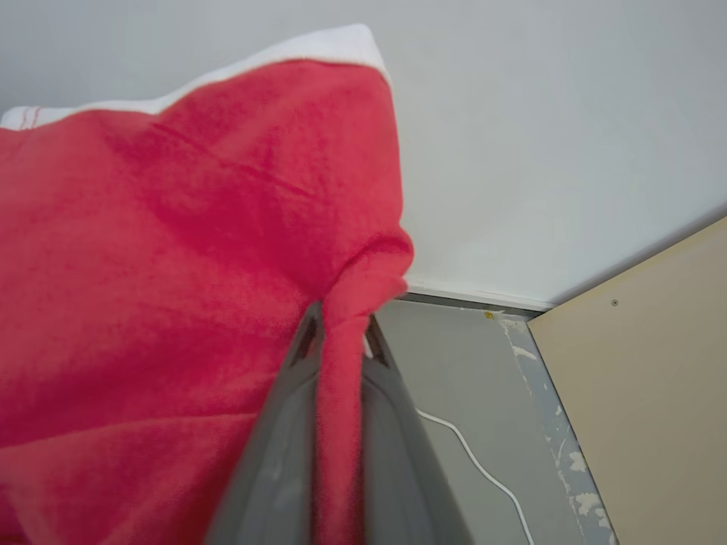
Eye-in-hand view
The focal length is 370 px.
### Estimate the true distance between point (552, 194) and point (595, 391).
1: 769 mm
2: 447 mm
2: 447 mm

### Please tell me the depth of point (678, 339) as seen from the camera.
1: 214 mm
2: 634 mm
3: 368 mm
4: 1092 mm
2: 634 mm

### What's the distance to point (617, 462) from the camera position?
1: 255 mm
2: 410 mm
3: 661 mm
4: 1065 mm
3: 661 mm

